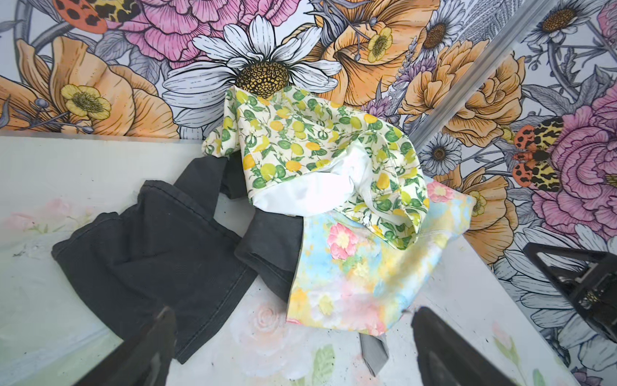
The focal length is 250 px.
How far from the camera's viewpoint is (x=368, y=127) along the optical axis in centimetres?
44.8

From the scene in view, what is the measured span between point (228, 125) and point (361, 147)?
0.208 metres

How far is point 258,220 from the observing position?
0.320m

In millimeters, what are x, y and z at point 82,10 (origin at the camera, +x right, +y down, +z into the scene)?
(-291, -218, 292)

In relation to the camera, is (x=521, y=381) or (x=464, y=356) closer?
(x=464, y=356)

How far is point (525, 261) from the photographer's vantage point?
2.100 ft

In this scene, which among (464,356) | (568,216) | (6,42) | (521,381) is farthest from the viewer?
(568,216)

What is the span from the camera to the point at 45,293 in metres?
0.253

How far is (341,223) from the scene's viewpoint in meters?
0.360

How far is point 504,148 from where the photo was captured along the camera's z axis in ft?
2.151

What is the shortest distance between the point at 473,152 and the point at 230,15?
0.694 metres

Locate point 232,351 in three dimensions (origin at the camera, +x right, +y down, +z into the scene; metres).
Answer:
(-0.093, 0.176, 0.298)

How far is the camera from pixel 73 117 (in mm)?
377

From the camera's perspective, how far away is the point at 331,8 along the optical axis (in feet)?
1.371

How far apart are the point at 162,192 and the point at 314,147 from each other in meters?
0.232

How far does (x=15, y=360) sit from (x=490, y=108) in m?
0.945

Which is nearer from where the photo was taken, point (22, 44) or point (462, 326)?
point (22, 44)

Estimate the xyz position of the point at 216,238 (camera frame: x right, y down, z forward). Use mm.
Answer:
(-136, 61, 359)

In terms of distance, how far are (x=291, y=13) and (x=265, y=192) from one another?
0.943 ft

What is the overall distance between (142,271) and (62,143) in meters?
0.253

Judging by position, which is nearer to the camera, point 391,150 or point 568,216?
point 391,150

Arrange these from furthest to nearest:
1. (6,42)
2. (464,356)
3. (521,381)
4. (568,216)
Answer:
(568,216) > (521,381) > (6,42) > (464,356)

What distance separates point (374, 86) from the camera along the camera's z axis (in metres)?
0.592
